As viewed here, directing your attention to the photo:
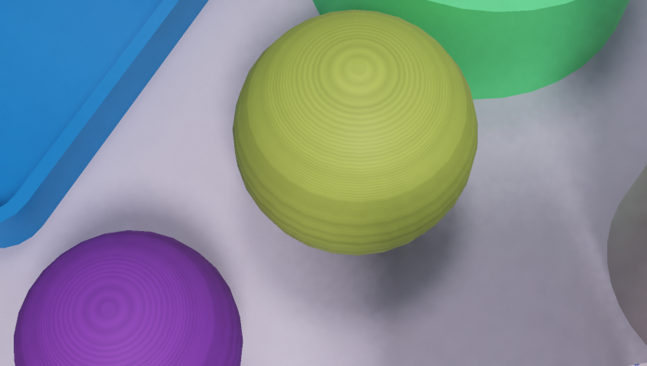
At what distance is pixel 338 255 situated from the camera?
0.283 m

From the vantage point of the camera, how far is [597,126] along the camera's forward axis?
11.86 inches

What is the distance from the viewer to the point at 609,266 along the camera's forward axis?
280 millimetres

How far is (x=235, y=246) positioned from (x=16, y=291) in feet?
0.213

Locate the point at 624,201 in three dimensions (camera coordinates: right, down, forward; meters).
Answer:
(0.087, 0.005, 0.277)

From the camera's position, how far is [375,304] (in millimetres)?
277

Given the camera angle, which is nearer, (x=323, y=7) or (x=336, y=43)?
(x=336, y=43)

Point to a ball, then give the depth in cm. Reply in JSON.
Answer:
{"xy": [355, 132], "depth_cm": 22.9}

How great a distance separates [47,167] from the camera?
10.87 inches

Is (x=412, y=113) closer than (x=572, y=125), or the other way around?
(x=412, y=113)

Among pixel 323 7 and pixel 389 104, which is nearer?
pixel 389 104

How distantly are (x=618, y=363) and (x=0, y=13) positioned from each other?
0.223 metres

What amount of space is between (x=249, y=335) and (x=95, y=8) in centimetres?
12.3

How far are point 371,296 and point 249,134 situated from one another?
6.5cm

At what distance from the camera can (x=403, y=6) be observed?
27.1cm

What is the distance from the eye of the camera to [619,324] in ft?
0.900

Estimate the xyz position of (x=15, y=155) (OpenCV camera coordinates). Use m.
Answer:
(-0.095, -0.009, 0.294)

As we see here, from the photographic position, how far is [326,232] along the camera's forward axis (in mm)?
244
